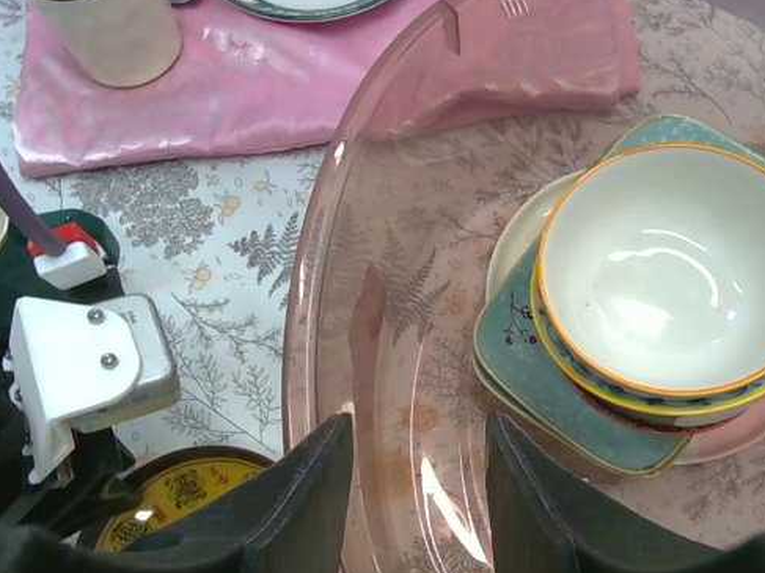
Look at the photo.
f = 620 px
Would pushing the cream mug near column 110, row 13 toward the gripper mean moving it leftward in the camera's view?
no
Which vertical edge of the frame is not the closest one to the cream mug near column 110, row 13, left or right?
right
Panning which way, left or right, would be sensible if you want the cream bowl near column 682, row 275 centred in the shot?
right
